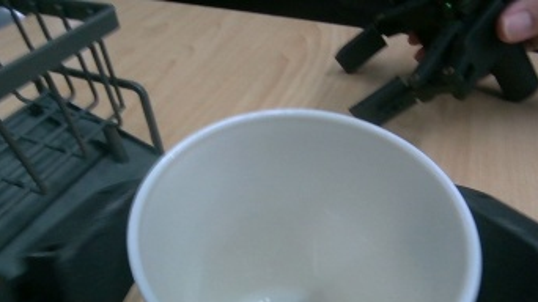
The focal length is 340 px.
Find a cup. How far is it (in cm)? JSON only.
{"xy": [299, 236], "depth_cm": 12.5}
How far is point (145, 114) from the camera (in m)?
0.202
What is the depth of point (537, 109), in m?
0.263
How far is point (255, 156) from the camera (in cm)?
10.6
